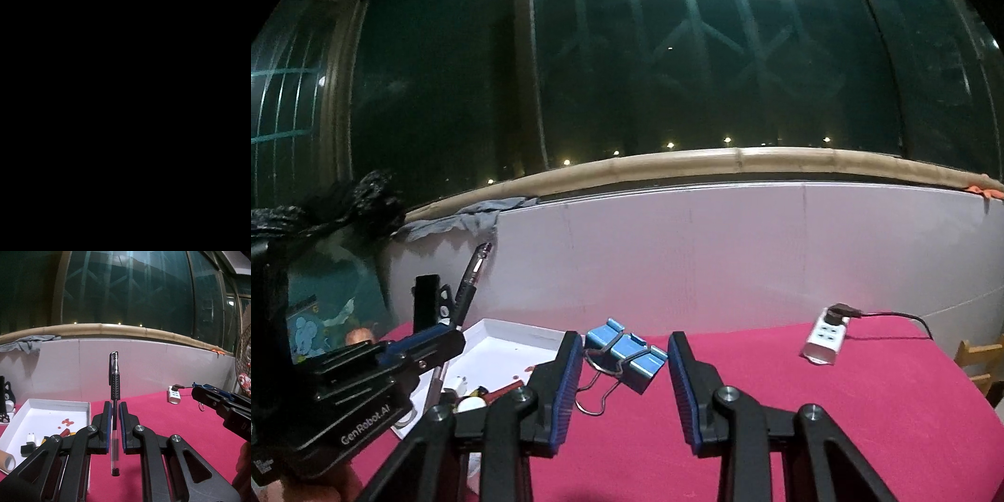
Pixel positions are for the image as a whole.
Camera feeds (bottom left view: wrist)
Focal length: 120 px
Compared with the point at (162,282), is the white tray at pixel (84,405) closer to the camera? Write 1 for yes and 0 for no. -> 1
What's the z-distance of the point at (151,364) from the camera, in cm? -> 52.1
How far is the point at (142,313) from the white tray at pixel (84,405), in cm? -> 61.1
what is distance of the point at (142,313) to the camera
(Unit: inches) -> 25.8
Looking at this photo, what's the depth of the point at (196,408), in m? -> 0.459
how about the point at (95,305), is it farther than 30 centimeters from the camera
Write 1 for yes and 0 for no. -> 1
